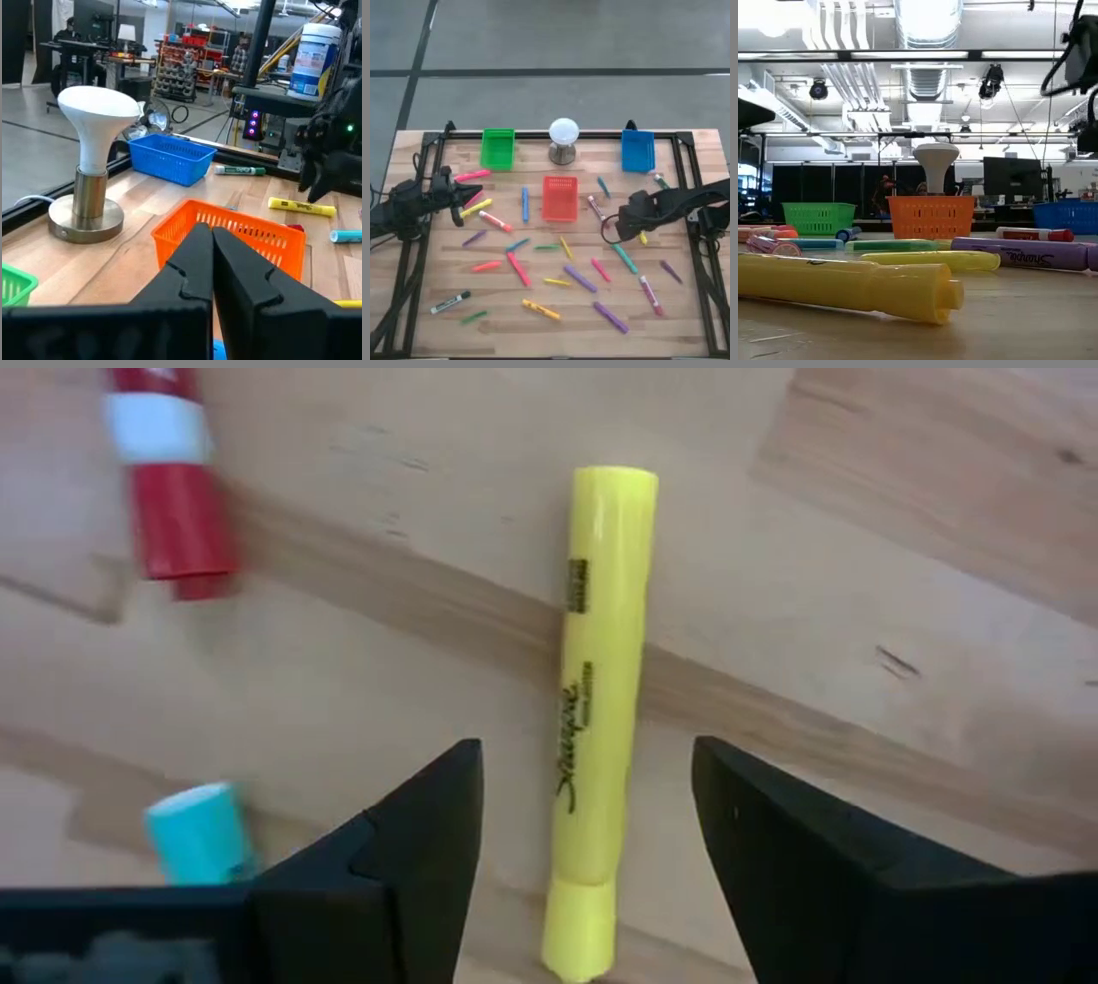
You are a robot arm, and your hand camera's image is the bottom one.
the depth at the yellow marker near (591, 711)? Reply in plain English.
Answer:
Measured from the camera, the yellow marker near (591, 711) is 12.6 cm away.
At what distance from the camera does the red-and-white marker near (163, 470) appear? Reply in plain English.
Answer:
The red-and-white marker near (163, 470) appears at a camera distance of 11.5 cm.
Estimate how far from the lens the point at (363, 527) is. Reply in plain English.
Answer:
Along the camera's viewing axis, the point at (363, 527) is 13.7 cm out.
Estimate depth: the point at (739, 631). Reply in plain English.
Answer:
The point at (739, 631) sits 14.3 cm from the camera.
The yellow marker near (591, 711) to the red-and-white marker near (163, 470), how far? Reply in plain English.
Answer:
The yellow marker near (591, 711) and the red-and-white marker near (163, 470) are 10.4 cm apart.
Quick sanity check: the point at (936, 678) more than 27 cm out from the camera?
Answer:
no
